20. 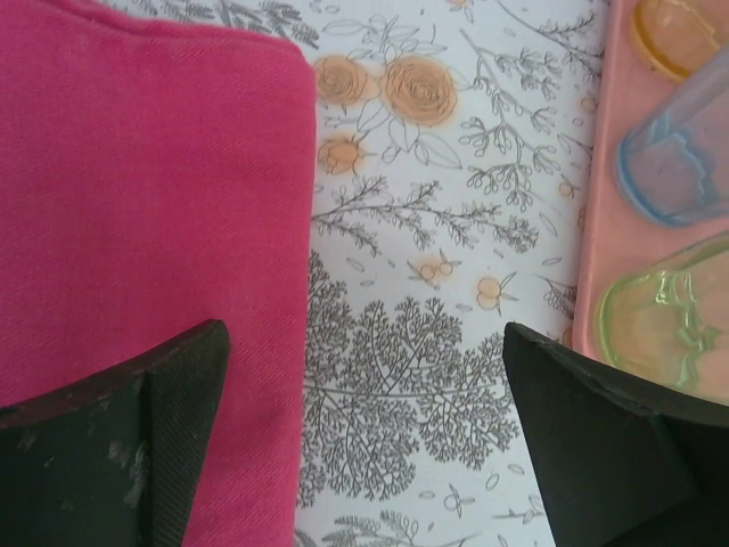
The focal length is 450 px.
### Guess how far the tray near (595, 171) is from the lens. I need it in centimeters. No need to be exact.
About 22 centimetres.

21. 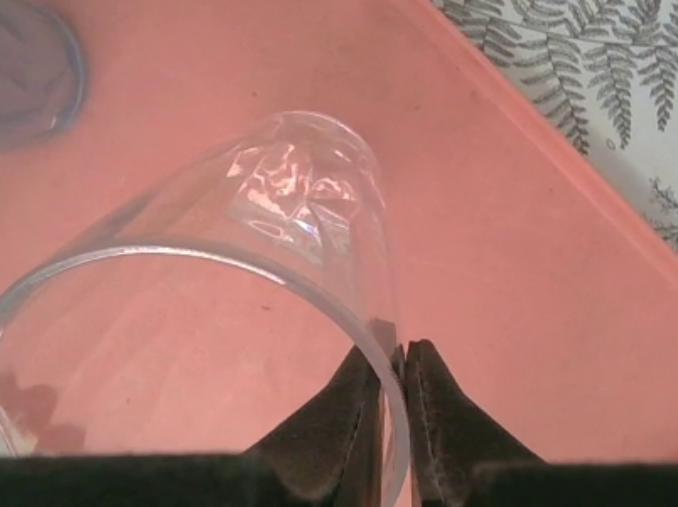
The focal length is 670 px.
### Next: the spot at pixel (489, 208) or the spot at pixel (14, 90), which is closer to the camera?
The spot at pixel (14, 90).

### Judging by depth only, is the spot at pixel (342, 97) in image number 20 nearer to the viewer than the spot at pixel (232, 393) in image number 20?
No.

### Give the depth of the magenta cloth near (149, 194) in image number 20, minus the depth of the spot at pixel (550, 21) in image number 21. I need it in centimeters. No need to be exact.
-11 centimetres.

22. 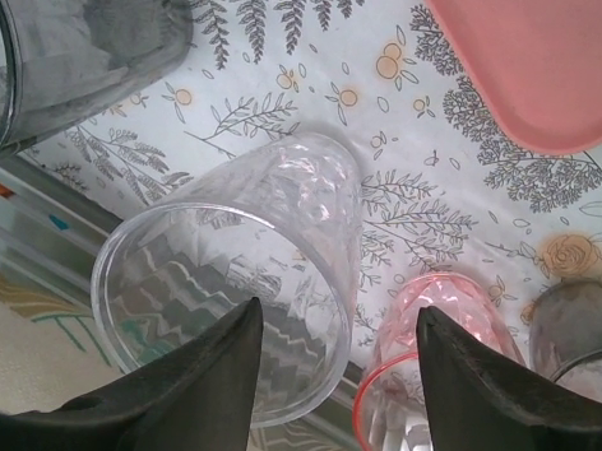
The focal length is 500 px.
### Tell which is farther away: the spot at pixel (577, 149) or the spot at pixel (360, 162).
The spot at pixel (360, 162).

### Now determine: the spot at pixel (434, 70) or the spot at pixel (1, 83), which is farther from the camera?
The spot at pixel (434, 70).

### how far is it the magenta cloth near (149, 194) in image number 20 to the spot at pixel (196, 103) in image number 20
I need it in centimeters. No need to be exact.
About 4 centimetres.

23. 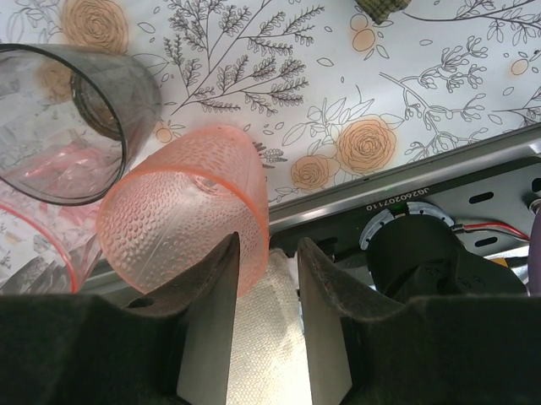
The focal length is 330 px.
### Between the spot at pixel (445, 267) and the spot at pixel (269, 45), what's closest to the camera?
The spot at pixel (445, 267).

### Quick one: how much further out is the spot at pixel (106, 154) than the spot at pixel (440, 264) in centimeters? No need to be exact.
About 5 centimetres.

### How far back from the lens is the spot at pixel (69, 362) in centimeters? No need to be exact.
About 3 centimetres.

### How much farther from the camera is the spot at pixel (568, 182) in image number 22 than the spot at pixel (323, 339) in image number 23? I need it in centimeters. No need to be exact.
17 centimetres.

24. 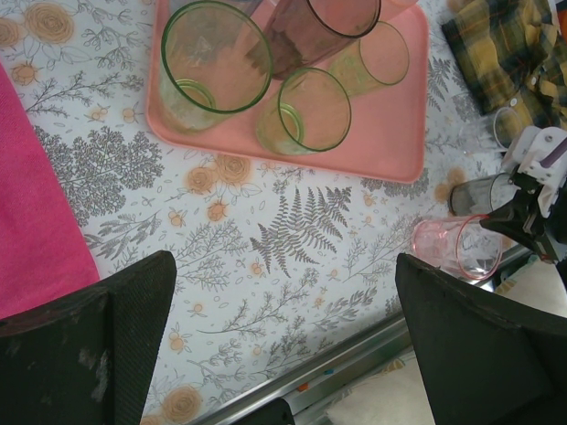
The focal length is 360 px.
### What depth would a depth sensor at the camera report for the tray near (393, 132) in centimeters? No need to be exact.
About 51 centimetres.

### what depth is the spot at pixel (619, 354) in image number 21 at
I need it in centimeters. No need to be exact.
About 29 centimetres.

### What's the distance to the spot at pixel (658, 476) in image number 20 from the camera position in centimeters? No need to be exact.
About 7 centimetres.

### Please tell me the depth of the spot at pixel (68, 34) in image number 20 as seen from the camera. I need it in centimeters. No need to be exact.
About 15 centimetres.

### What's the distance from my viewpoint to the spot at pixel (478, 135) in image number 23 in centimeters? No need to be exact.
About 22 centimetres.

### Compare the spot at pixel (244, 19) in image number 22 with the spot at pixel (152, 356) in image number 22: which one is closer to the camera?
The spot at pixel (152, 356) in image number 22.

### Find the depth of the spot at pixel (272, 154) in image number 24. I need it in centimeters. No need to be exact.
About 43 centimetres.

